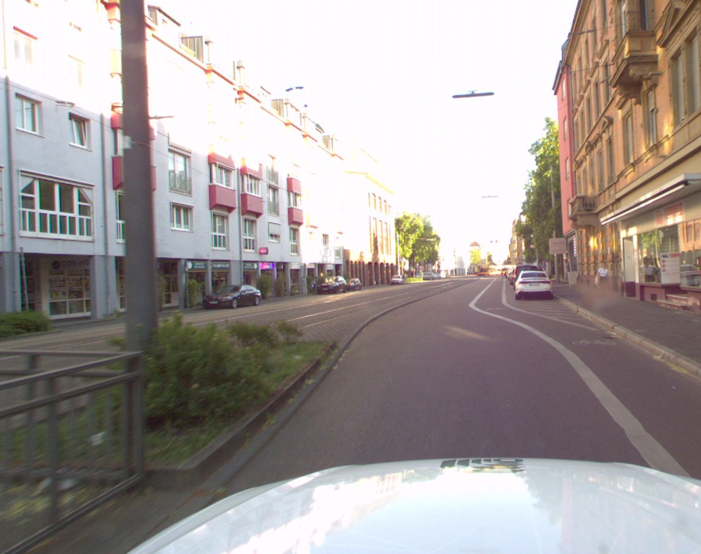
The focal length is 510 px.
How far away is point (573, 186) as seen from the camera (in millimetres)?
32468

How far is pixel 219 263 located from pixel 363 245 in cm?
3470

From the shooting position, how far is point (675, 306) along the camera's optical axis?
1349 centimetres

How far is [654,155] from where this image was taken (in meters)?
14.9

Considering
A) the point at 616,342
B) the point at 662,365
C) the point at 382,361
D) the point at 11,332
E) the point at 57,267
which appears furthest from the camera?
the point at 57,267

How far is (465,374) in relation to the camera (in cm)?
753

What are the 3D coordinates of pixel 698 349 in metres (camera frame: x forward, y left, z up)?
(7.39, -5.79, -1.23)

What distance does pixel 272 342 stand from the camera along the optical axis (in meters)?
9.19

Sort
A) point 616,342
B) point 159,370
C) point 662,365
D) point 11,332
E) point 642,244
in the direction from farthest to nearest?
point 11,332 → point 642,244 → point 616,342 → point 662,365 → point 159,370

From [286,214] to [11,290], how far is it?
1049 inches

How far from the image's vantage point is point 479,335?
39.2 ft

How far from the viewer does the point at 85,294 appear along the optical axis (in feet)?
104

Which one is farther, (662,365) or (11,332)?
(11,332)

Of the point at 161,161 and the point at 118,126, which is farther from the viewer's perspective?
the point at 161,161

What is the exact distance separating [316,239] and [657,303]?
42.7 meters

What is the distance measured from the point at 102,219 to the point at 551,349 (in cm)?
2498

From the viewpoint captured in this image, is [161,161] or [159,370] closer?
[159,370]

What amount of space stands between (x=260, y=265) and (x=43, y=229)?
759 inches

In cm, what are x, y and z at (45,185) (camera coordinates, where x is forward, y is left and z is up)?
(2734, 1335, 418)

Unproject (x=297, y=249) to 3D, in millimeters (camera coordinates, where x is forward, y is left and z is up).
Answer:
(51315, 4470, 2663)

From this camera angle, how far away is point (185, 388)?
5.40 metres

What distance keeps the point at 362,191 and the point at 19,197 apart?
171ft

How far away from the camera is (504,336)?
38.1 feet
